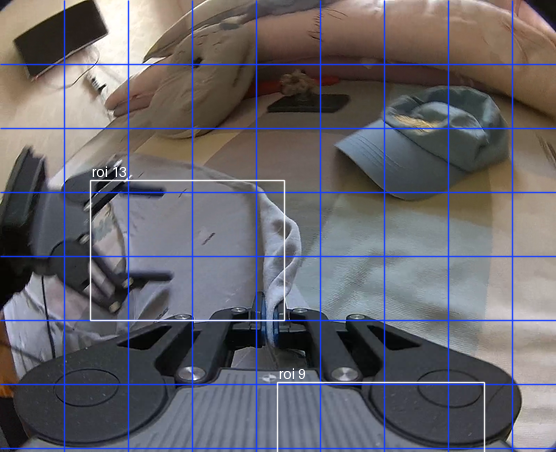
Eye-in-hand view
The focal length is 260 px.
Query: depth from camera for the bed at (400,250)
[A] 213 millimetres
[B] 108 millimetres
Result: [A] 213 millimetres
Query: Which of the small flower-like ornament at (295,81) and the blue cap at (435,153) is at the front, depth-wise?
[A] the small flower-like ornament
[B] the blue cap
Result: [B] the blue cap
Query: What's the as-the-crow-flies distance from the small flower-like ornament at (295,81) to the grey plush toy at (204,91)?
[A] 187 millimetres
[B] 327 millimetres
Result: [A] 187 millimetres
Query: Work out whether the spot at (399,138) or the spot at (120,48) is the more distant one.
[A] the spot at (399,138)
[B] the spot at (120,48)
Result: [B] the spot at (120,48)
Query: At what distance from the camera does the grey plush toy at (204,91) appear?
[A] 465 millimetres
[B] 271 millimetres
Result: [A] 465 millimetres
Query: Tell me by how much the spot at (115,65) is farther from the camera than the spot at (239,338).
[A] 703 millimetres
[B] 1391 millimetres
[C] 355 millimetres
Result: [B] 1391 millimetres
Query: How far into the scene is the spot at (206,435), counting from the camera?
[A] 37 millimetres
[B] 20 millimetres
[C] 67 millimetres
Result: [A] 37 millimetres
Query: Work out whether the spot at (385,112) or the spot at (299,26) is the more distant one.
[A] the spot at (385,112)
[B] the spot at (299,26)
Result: [B] the spot at (299,26)
